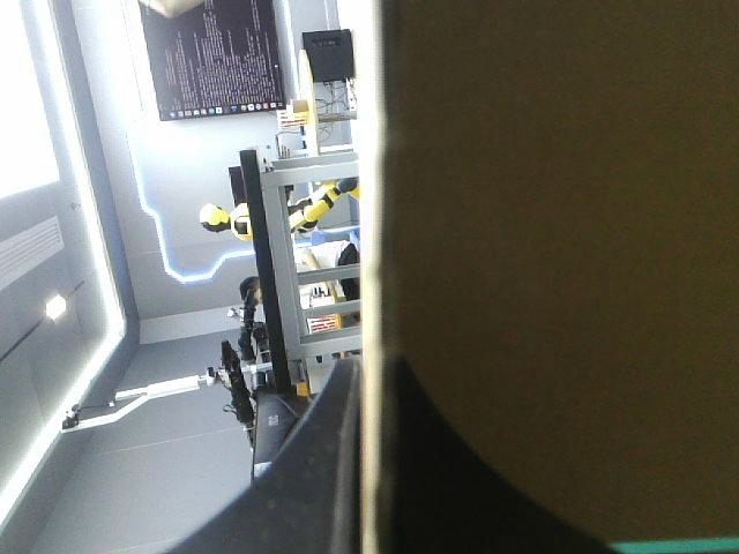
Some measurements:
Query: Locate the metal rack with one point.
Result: x=273, y=277
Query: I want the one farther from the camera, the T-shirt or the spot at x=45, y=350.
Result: can't see any T-shirt
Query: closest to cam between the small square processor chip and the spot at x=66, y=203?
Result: small square processor chip not visible
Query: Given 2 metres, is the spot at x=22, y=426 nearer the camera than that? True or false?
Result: false
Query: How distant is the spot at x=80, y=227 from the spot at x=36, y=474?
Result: about 1.69 metres
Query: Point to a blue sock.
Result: no blue sock visible
